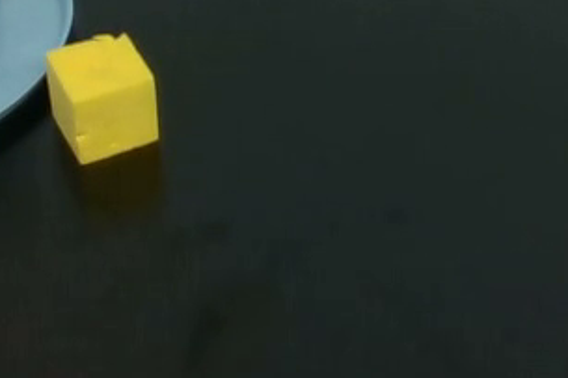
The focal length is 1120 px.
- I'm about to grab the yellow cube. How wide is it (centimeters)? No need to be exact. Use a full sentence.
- A grasp on the yellow cube requires a jaw opening of about 5 cm.
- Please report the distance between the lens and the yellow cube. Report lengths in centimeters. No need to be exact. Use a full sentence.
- From the lens, the yellow cube is about 44 cm away.
